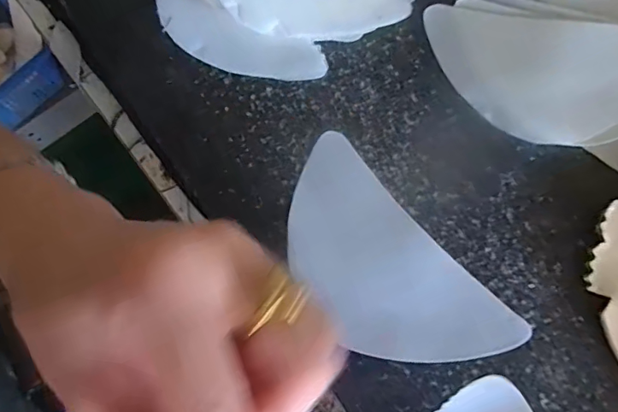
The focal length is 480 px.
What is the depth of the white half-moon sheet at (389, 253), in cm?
25.7
